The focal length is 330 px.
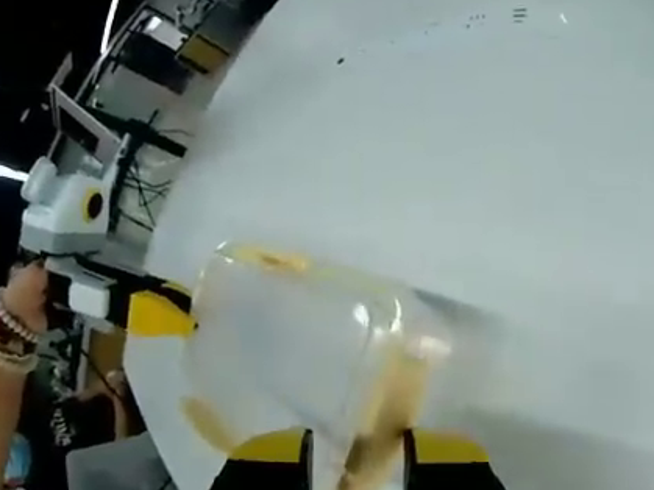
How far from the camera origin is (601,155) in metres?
0.132

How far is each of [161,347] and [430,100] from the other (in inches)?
19.43

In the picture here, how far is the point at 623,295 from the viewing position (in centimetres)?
10.7

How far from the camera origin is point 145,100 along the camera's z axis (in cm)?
471.9

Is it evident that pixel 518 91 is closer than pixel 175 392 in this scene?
Yes

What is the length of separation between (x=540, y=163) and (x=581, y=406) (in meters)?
0.134

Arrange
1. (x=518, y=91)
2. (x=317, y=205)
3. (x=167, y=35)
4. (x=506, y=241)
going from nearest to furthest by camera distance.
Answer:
(x=506, y=241), (x=518, y=91), (x=317, y=205), (x=167, y=35)

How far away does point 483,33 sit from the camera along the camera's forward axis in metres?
0.218

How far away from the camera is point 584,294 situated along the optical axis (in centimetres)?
12.2

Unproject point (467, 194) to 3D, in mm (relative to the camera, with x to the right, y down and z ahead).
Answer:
(84, -33, 187)

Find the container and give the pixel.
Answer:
(308, 369)

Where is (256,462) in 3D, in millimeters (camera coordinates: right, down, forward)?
(-21, 60, 77)

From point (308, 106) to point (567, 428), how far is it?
0.379 m

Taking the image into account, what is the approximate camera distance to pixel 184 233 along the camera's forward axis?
0.516 m

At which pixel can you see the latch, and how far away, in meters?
(378, 443), 0.109 meters

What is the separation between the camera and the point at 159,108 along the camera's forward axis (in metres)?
4.885

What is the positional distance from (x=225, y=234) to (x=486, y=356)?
1.081 ft

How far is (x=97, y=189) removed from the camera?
22.3cm

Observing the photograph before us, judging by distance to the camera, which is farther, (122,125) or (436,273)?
(122,125)
